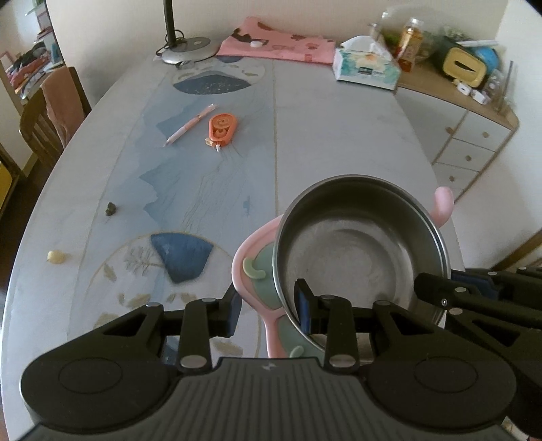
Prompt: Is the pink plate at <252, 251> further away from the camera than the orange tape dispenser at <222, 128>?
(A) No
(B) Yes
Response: A

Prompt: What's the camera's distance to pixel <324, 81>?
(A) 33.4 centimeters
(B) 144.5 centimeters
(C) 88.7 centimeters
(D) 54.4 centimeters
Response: D

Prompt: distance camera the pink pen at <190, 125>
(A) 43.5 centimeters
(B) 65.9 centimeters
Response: A

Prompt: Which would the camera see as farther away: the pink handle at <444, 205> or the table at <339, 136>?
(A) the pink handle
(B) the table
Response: B

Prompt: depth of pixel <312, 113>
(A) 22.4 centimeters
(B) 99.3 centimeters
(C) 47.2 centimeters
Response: C

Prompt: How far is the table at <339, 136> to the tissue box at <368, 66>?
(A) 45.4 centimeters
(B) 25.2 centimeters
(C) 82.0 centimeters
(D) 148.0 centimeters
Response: B

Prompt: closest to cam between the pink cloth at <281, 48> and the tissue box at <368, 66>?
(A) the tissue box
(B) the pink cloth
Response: A

